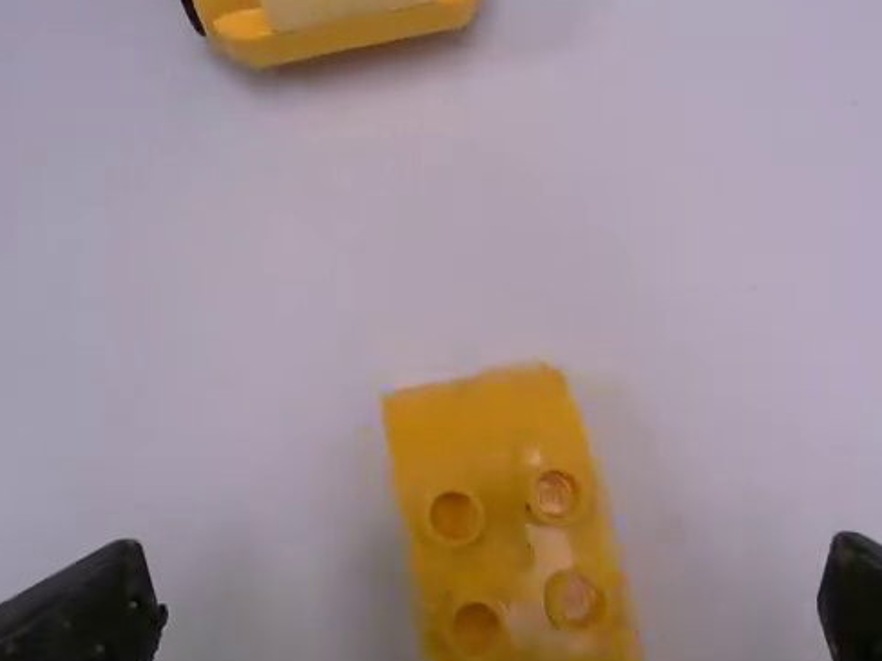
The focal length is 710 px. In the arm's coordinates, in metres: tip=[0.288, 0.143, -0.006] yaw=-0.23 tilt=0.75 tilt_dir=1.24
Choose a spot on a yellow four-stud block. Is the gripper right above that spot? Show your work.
Yellow four-stud block: at (508, 419)
Where the gripper would land: (483, 576)
Gap right in the picture ≈ 0.005 m
Gap up in the picture ≈ 0.023 m
Picture right, in the arm's axes = (cos(yaw), sin(yaw)) = (cos(-0.23), sin(-0.23)) = (0.974, -0.228)
Picture up, in the arm's axes = (-sin(yaw), cos(yaw)) = (0.228, 0.974)
Move = gap right × picture right + gap up × picture up = 0.005 × (0.974, -0.228) + 0.023 × (0.228, 0.974) = (0.010, 0.021) m
Goal = tip + move = (0.288, 0.143) + (0.010, 0.021) = (0.298, 0.164) m
Length of the move = √(0.010² + 0.021²) = 0.023 m
Lined up (within 0.02 m)? 0.023 ≥ 0.02, so no
